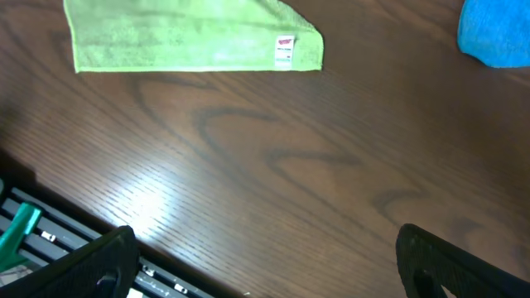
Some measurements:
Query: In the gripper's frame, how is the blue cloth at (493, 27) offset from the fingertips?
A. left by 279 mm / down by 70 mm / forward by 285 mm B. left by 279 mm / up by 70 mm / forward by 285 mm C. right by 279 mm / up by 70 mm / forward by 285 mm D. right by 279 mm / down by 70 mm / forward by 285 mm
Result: C.
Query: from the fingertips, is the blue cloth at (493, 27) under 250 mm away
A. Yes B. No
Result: B.
